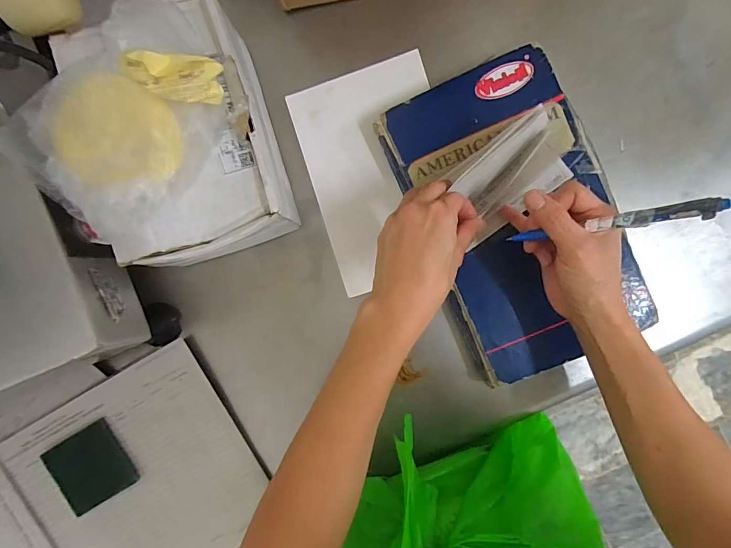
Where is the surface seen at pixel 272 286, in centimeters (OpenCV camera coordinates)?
(-9.7, 1.3, 42.0)

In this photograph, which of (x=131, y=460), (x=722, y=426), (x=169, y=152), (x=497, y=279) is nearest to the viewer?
(x=169, y=152)

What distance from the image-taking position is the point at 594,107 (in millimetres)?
382

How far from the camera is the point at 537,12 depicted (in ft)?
1.241

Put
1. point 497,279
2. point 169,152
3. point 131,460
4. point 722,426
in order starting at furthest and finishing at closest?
point 722,426, point 131,460, point 497,279, point 169,152

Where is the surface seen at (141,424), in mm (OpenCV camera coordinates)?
(-232, 156, 418)

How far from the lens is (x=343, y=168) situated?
404mm

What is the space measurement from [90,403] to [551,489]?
45.5 cm

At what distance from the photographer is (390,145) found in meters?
0.374

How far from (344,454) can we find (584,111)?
1.222ft

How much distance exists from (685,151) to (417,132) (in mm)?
251

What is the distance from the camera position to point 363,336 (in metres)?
0.286

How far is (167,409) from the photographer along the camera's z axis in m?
0.415

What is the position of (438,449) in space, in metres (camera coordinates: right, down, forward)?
(0.078, 0.187, 0.431)

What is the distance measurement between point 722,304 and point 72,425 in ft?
2.166

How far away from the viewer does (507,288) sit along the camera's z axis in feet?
1.223

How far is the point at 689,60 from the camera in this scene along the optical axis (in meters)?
0.379

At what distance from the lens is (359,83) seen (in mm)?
395

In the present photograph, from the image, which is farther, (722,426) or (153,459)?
(722,426)

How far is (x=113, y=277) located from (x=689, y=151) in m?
0.540

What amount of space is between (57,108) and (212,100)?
108mm

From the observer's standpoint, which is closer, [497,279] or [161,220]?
[161,220]

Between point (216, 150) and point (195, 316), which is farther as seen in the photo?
point (195, 316)
